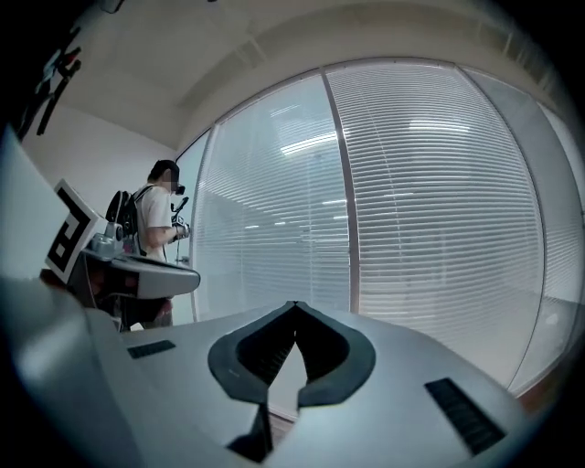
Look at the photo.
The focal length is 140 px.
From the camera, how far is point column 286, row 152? Around 62.3 cm
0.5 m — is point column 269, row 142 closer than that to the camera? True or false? False
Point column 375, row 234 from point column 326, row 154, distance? Around 38.0 cm
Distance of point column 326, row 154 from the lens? Around 53.0 cm
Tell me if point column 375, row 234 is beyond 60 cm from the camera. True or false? False
